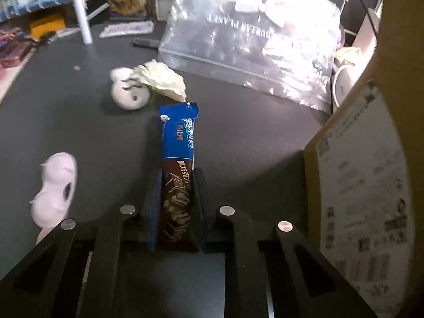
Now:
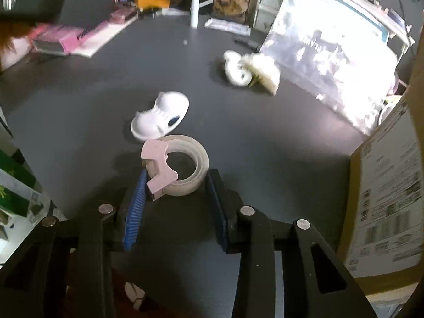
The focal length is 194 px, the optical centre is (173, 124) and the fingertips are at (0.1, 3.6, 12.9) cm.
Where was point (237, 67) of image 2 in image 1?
[124, 89]
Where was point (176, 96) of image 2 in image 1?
[59, 160]
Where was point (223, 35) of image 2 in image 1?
[122, 41]
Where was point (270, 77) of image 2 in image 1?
[169, 87]
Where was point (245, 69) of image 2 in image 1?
[137, 87]
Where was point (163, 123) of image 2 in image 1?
[58, 201]
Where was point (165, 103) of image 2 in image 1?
[51, 174]
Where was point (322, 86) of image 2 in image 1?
[250, 69]
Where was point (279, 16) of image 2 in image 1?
[176, 1]
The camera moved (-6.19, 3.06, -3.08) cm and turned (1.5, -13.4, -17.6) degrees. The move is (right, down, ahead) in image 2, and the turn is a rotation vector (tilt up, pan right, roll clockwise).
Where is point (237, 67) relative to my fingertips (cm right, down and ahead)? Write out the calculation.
Same point in image 1: (124, 89)
Lens distortion: too large to triangulate
Depth by eye: about 20.1 cm
Right of the camera: about 7.1 cm
Down from the camera: about -6.3 cm
Offset = (right, down, depth) - fingertips = (7.1, -6.3, 20.1) - (0.1, 3.6, 12.9) = (7.0, -9.9, 7.2) cm
If I closed now, would that point be between the fingertips? no
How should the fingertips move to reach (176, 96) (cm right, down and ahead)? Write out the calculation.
Same point in image 1: (59, 160)
Lens distortion: too large to triangulate
Depth by eye: about 17.8 cm
Right of the camera = (x - centre x) * depth / focal length = (176 - 173) * 17.8 / 194 = 0.3 cm
Down from the camera = (y - centre y) * depth / focal length = (96 - 124) * 17.8 / 194 = -2.6 cm
Offset = (right, down, depth) - fingertips = (0.3, -2.6, 17.8) - (0.1, 3.6, 12.9) = (0.2, -6.2, 4.9) cm
If I closed now, would that point be between the fingertips? no
